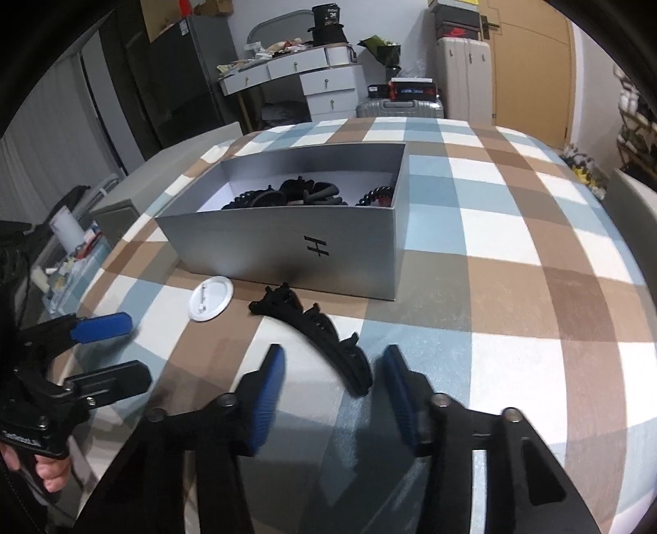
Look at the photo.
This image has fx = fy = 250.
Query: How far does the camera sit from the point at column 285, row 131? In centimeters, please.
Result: 48.5
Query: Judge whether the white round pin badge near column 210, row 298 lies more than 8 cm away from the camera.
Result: Yes.
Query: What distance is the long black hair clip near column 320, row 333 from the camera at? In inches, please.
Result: 5.3
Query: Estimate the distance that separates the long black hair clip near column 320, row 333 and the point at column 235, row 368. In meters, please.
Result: 0.058
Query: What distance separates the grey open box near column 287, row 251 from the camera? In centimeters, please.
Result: 14.4
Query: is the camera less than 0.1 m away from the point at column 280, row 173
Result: No.
